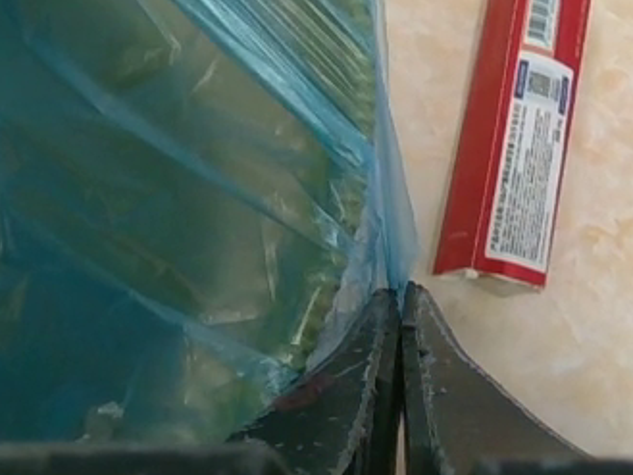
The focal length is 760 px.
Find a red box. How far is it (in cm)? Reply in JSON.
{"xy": [501, 214], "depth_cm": 39.0}
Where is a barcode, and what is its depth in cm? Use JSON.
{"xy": [543, 8], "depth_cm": 42.9}
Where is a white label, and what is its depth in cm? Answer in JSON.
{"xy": [530, 166], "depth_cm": 40.1}
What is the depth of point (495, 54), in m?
0.43
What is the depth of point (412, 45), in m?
0.45
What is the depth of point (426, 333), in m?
0.12
